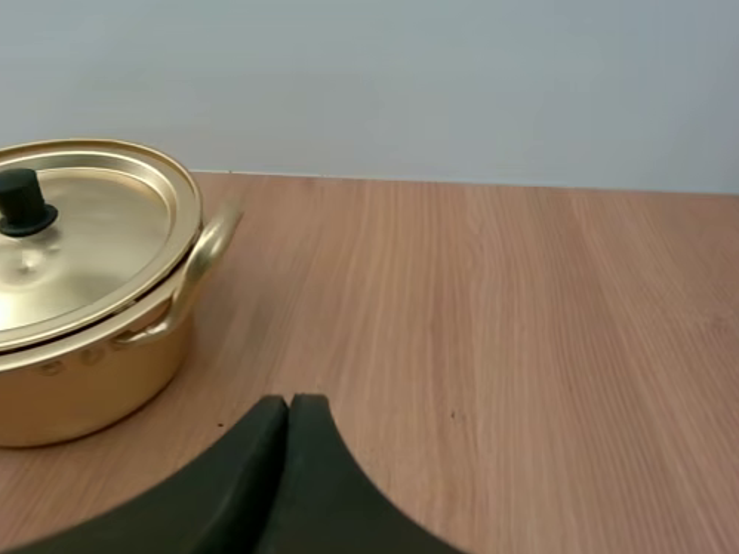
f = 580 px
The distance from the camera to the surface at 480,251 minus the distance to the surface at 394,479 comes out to 0.141 meters.
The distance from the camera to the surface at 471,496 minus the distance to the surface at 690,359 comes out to -0.065 meters.
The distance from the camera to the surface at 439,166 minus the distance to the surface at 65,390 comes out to 0.237 meters.
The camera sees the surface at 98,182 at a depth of 0.315 meters.
